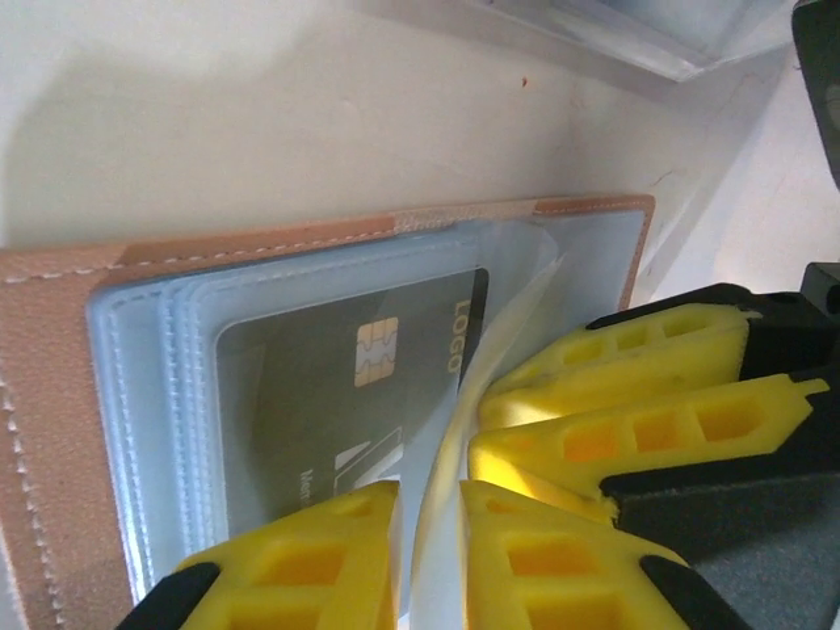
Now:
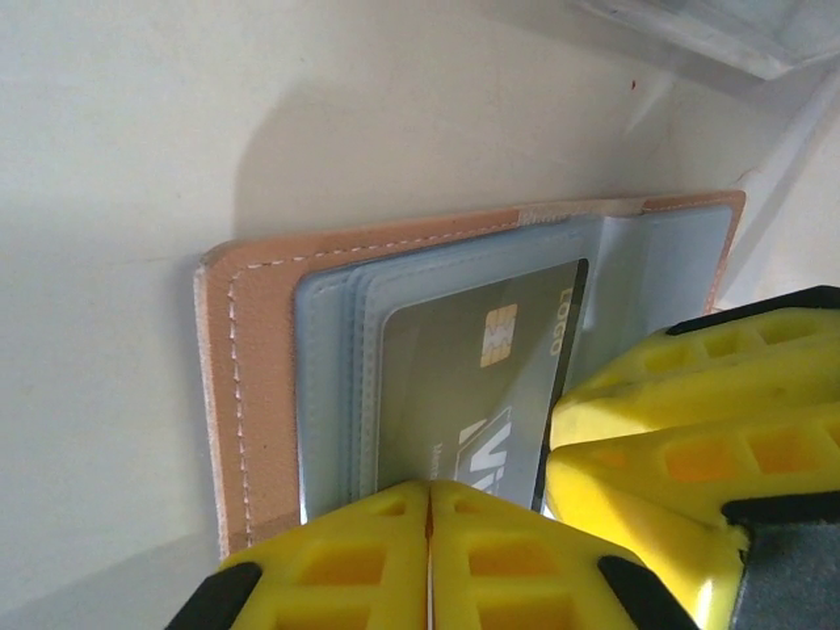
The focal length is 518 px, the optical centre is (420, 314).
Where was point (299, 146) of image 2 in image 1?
[88, 144]
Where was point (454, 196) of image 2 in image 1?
[309, 201]
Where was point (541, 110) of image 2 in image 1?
[411, 107]
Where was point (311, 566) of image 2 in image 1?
on the gripper
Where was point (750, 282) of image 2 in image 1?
[681, 287]
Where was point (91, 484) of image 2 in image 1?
out of view
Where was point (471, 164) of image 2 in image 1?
[327, 166]
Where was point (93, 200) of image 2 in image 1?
out of view
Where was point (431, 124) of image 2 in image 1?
[268, 120]
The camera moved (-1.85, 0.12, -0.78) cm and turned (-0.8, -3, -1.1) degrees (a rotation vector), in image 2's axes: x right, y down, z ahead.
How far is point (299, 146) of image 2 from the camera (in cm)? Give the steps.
In image 1: (88, 144)
Lens distortion: small
Without the rotation = (88, 144) rotated by (0.8, 3, 1.1) degrees = (127, 135)
Parallax in x = 127 - 299 = -172 px
Pixels from centre = 127 - 420 = -293 px
Depth = (focal length * move right - pixels from centre * move ahead) / parallax = (518 * (-1.85) - (-293) * (-0.78)) / (-172) = (-958.3 - 228.54) / (-172) = -1186.84 / (-172) = 6.9 cm
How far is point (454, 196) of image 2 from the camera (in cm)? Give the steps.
In image 1: (309, 201)
Lens distortion: small
Without the rotation = (309, 201) rotated by (0.8, 3, 1.1) degrees = (339, 193)
Parallax in x = 339 - 454 = -115 px
Pixels from centre = 339 - 420 = -81 px
Depth = (focal length * move right - pixels from centre * move ahead) / parallax = (518 * (-1.85) - (-81) * (-0.78)) / (-115) = (-958.3 - 63.18) / (-115) = -1021.48 / (-115) = 8.9 cm
